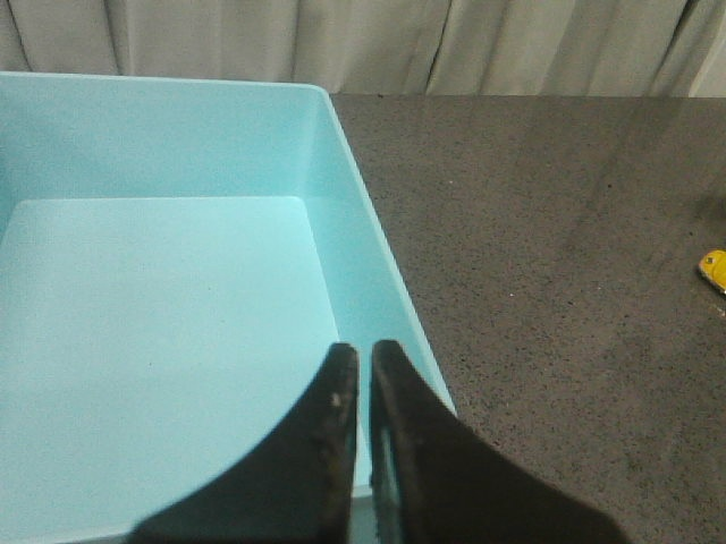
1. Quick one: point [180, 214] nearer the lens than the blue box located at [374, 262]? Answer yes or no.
no
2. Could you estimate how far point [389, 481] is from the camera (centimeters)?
About 7.5 cm.
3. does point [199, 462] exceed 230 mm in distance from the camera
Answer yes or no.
yes
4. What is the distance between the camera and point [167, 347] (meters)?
That's 0.345 m.
